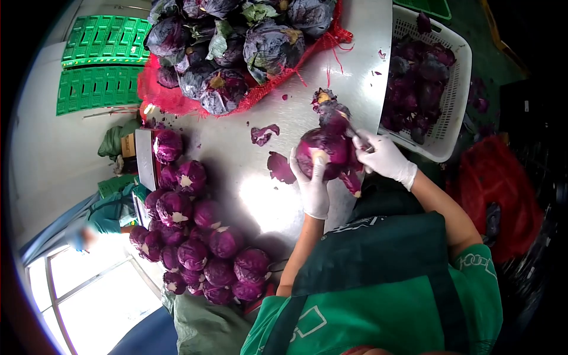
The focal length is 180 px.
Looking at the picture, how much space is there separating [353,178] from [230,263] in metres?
0.466

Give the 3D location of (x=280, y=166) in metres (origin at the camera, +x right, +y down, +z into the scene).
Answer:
(-0.019, -0.030, 0.416)

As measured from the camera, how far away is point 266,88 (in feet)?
1.271

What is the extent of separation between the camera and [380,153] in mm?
289

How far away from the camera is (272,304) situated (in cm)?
28.0

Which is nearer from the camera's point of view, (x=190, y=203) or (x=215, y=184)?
(x=190, y=203)

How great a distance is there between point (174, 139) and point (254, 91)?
37.4cm

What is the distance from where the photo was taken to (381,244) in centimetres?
21.3

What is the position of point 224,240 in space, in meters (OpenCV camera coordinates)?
(-0.203, 0.194, 0.534)

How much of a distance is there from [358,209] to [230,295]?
1.742 ft

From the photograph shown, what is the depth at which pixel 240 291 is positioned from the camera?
20.57 inches

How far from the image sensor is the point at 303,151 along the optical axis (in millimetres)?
353

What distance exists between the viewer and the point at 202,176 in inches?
22.14

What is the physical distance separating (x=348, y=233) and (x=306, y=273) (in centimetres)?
9.1

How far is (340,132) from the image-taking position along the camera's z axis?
0.381 m

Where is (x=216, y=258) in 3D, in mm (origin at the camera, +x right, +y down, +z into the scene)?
(-237, 260, 524)

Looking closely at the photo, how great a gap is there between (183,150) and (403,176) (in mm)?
729

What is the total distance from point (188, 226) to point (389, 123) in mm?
967

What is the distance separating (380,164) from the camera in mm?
292
